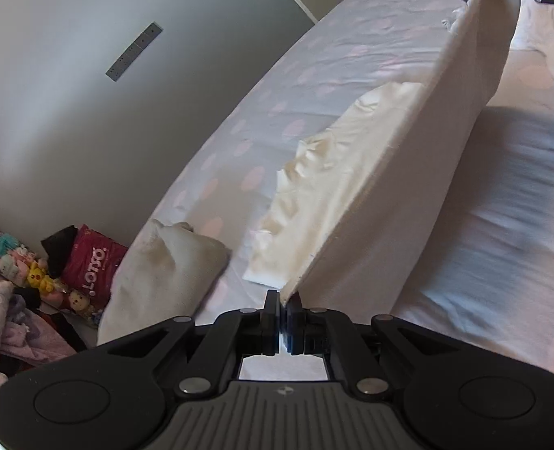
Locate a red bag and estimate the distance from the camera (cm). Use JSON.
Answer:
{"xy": [88, 259], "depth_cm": 151.8}

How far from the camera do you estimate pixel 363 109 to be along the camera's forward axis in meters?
0.549

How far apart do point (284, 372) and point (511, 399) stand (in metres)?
0.356

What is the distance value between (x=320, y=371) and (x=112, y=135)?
1784 mm

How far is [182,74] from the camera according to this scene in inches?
64.19

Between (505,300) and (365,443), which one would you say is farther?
(505,300)

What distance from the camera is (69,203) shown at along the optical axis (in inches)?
61.87

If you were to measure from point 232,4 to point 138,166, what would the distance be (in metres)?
1.206

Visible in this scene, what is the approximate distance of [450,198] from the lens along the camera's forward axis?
33.1cm

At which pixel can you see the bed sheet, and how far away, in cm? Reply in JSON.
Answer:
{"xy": [303, 88], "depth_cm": 79.8}

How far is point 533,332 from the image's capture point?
0.632 ft

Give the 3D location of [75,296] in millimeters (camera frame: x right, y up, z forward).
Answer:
(-1291, -452, 1590)

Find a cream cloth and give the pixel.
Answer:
(417, 165)

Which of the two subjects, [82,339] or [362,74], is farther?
[82,339]

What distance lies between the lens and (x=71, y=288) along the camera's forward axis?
1.507 m

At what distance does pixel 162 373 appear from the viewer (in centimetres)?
6.9

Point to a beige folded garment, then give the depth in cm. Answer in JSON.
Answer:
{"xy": [169, 262], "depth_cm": 60.9}

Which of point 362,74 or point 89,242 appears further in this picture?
point 89,242

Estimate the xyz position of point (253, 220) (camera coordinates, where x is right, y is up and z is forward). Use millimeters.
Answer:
(-46, 10, 592)

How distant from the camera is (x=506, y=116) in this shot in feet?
1.050

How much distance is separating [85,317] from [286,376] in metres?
1.933
